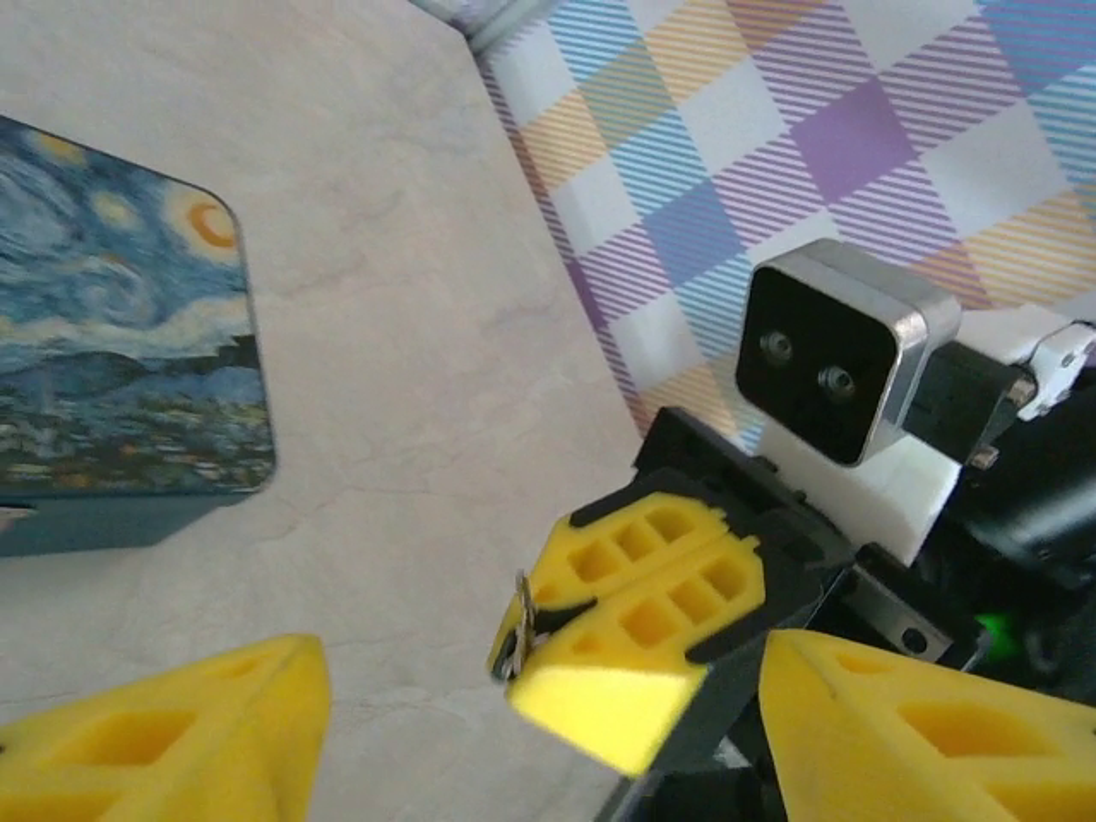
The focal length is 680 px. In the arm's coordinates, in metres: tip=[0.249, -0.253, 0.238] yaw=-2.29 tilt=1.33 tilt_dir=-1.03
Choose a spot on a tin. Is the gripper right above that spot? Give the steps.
Tin: at (120, 343)
Where the gripper would land: left of the image
Gap right in the image ≈ -0.043 m (measured parallel to the ground, though from here the point appears right of the landing spot)
Gap up in the image ≈ 0.127 m
Image right, in the arm's axes = (cos(yaw), sin(yaw)) = (cos(-2.29), sin(-2.29)) = (-0.659, -0.752)
Image up, in the arm's axes = (-sin(yaw), cos(yaw)) = (0.752, -0.659)
Move = gap right · image right + gap up · image up = -0.043 · (-0.659, -0.752) + 0.127 · (0.752, -0.659) = (0.124, -0.051) m
Target = tip + move = (0.249, -0.253) + (0.124, -0.051) = (0.373, -0.304) m
Distance to move = √(0.124² + (-0.051)²) = 0.134 m
Lined up (within 0.02 m)? 0.134 ≥ 0.02, so no
